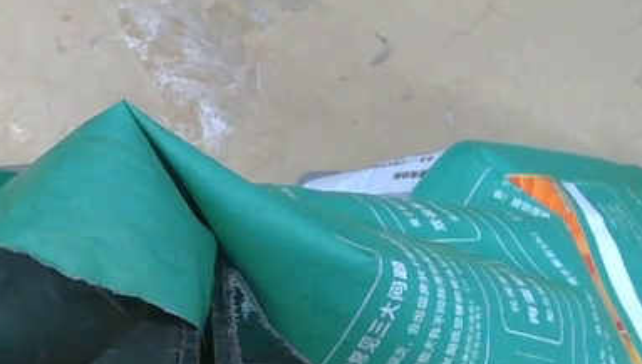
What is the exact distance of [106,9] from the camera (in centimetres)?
42.5

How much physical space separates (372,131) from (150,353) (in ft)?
1.139

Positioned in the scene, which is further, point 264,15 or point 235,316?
point 264,15

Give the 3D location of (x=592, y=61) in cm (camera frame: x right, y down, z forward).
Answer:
(16.0, -7.2, 46.3)

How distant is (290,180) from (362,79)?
0.245ft

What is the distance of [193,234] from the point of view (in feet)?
0.387

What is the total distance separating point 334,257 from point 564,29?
36.9 centimetres

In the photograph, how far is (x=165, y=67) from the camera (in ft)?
1.387

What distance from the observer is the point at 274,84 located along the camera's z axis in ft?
1.413

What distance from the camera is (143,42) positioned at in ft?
1.391

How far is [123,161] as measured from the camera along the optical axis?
11.9 cm

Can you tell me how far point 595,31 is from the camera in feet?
1.532

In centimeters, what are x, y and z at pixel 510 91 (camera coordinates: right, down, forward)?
(11.0, -5.3, 45.1)

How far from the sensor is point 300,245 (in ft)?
0.453

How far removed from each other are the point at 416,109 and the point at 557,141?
0.084m

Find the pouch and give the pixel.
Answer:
(497, 286)

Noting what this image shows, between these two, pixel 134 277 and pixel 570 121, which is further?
pixel 570 121

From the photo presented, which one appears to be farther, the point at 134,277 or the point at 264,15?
the point at 264,15
